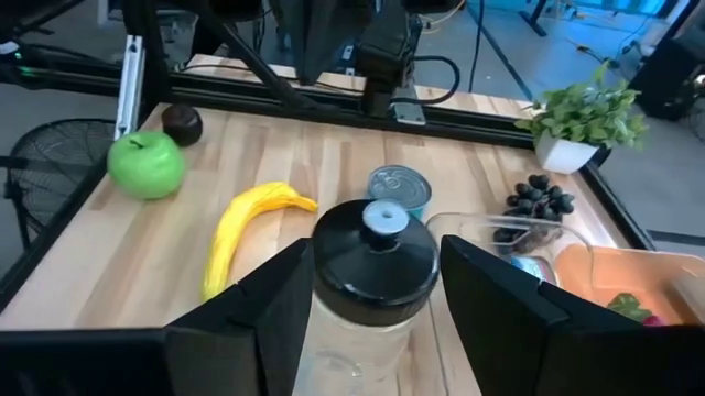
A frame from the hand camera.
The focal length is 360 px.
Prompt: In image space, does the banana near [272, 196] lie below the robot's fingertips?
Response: No.

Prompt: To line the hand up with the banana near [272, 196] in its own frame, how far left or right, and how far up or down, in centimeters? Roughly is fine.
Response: Move the gripper 11 centimeters left and 10 centimeters down.

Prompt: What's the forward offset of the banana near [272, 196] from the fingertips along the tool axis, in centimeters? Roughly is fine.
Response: 31 centimeters ahead.

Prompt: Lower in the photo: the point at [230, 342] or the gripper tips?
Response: In the photo, the point at [230, 342] appears lower than the gripper tips.

